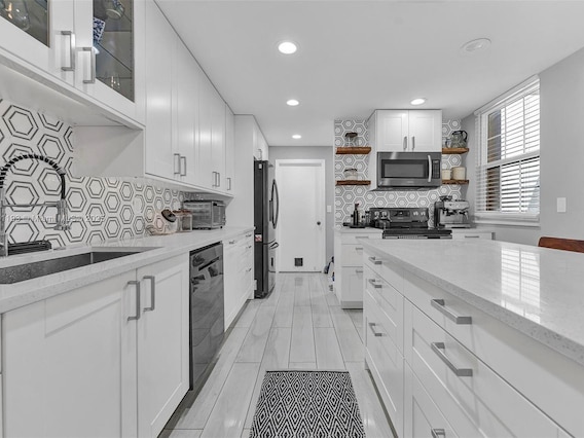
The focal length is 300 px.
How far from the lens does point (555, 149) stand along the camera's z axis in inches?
103

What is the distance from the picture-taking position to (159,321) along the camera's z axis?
1.37 metres

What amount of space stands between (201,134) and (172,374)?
1977 millimetres

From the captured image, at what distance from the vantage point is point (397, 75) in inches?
110

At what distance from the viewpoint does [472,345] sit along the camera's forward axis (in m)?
0.71

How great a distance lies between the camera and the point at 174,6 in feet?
6.33

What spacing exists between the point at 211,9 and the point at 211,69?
0.81m

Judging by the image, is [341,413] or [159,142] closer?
[341,413]

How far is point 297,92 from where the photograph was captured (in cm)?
317

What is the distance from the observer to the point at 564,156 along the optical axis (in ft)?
8.27

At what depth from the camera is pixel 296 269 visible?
18.3 feet

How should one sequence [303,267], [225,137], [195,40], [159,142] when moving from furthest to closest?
1. [303,267]
2. [225,137]
3. [195,40]
4. [159,142]

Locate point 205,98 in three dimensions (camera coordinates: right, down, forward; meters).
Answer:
(-0.80, -1.12, 2.80)

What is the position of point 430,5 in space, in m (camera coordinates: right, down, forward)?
(0.88, -1.35, 1.85)

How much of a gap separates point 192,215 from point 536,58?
3.40 metres

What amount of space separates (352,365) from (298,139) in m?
3.82

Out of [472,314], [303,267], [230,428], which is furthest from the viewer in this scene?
[303,267]

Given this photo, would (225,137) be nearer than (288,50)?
No

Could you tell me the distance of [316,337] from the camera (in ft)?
8.59

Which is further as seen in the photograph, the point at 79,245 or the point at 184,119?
the point at 184,119

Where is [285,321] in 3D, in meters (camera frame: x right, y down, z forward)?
(-0.06, 1.03, 3.01)

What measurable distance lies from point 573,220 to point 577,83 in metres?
1.14

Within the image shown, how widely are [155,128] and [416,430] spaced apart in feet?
6.63
